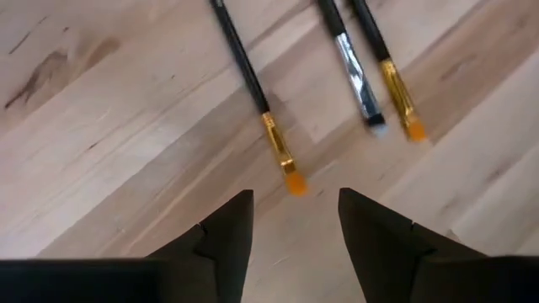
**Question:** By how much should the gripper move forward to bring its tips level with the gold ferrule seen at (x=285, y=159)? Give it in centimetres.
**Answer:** approx. 2.5 cm

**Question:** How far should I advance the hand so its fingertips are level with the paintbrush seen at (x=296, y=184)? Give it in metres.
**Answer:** approx. 0.023 m

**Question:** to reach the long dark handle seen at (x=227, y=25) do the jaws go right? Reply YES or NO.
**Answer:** NO

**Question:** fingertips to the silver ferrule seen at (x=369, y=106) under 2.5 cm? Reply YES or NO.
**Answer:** NO

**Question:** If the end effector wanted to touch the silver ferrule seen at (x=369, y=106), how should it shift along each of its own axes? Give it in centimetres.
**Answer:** right 3.7 cm, up 2.9 cm, forward 4.0 cm

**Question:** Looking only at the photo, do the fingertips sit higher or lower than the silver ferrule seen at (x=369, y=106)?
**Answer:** lower

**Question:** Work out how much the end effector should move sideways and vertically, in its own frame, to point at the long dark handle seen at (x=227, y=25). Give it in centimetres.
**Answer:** left 3.1 cm, up 6.6 cm

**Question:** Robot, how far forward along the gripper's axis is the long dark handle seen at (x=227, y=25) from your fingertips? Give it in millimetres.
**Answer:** approx. 36 mm

